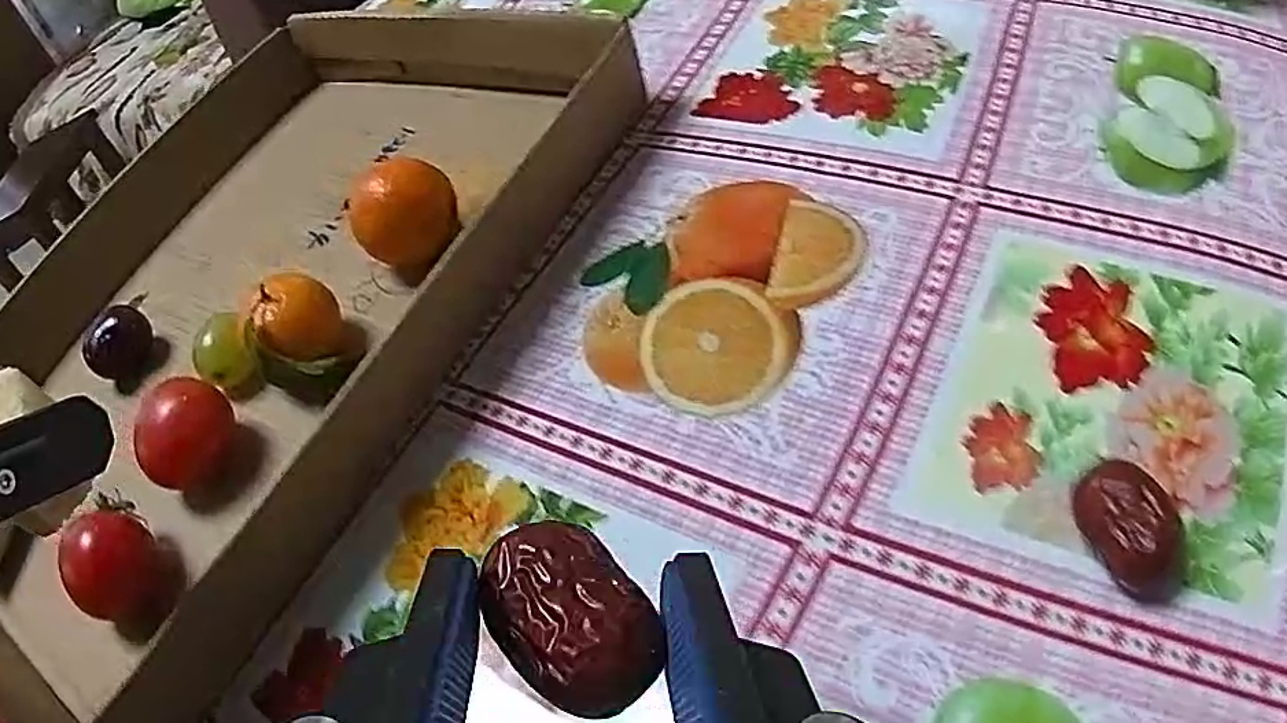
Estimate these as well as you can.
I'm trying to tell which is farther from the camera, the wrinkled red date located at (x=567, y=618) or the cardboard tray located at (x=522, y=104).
The cardboard tray
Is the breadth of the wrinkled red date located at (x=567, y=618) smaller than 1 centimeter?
No
